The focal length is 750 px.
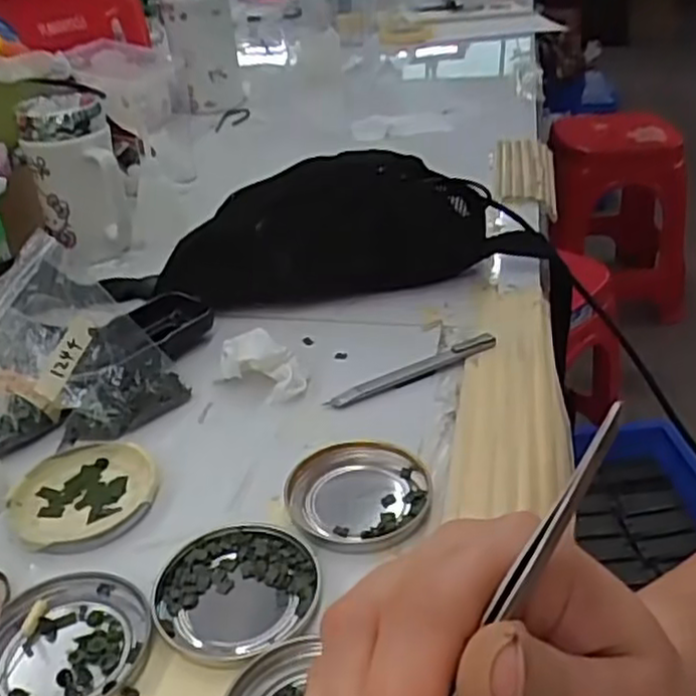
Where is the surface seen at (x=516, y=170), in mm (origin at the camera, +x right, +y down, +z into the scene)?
(185, -195, 818)

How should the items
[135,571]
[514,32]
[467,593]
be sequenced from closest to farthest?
[467,593]
[135,571]
[514,32]

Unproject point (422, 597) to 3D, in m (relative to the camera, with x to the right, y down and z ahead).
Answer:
(0.016, 0.053, 0.158)

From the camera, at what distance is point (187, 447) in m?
0.475

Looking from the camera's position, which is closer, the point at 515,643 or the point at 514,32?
the point at 515,643

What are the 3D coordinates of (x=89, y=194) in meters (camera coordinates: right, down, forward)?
(-0.231, -0.137, 0.665)

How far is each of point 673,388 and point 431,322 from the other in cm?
155.8

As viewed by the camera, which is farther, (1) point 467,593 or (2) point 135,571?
(2) point 135,571

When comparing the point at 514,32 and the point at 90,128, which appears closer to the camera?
the point at 90,128

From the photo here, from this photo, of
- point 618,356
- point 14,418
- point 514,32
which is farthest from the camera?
point 514,32

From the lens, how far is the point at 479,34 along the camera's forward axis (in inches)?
70.26

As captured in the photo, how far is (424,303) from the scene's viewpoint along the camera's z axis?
60.0 centimetres

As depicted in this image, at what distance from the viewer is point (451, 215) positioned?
2.049 feet

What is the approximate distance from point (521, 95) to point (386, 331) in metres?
0.743

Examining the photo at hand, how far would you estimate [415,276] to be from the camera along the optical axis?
615 millimetres

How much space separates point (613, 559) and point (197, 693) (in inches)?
33.03

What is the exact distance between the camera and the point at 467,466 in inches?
16.59

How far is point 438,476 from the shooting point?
42.0 cm

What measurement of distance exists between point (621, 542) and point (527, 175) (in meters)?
0.547

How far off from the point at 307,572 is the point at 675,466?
0.925 metres

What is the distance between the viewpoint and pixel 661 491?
111.5 cm

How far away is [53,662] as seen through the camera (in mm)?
336

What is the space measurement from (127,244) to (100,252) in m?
0.026
